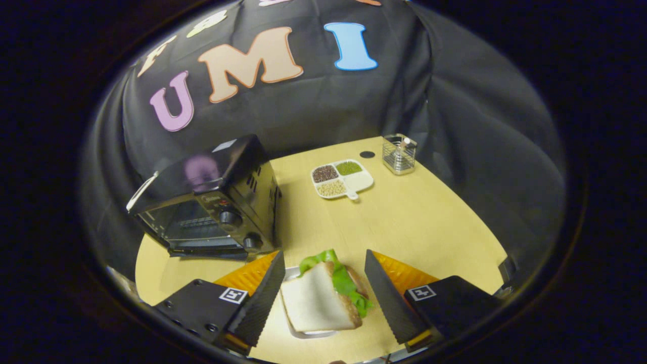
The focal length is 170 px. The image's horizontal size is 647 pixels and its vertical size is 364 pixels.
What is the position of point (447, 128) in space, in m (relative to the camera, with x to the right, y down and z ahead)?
(0.548, -0.313, 0.557)

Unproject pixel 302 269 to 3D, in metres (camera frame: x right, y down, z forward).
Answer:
(-0.032, 0.124, 0.195)

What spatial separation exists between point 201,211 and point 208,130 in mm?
421

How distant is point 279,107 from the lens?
21.11 inches

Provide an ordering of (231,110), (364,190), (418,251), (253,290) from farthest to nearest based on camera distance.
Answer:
1. (231,110)
2. (364,190)
3. (418,251)
4. (253,290)

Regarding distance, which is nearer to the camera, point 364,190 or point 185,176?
point 185,176

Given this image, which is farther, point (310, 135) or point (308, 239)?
point (310, 135)

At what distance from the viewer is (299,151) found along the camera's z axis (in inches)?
27.07

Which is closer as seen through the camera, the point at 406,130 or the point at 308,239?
the point at 308,239

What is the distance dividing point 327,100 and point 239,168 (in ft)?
1.583

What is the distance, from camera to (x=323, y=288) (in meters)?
0.155

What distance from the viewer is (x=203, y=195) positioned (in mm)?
171

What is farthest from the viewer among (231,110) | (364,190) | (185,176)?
(231,110)

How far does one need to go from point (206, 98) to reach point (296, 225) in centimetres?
65.4

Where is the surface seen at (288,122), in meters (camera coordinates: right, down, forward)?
(-0.150, -0.297, 0.584)

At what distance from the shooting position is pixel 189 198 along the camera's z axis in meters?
0.172

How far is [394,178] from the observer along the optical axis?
43.8cm

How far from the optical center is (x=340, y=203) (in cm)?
38.8

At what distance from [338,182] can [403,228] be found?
0.215 metres

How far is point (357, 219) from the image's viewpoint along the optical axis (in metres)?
0.346

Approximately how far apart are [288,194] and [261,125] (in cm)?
36.4

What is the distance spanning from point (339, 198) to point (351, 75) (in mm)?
519

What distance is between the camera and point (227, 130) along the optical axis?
1.814 ft
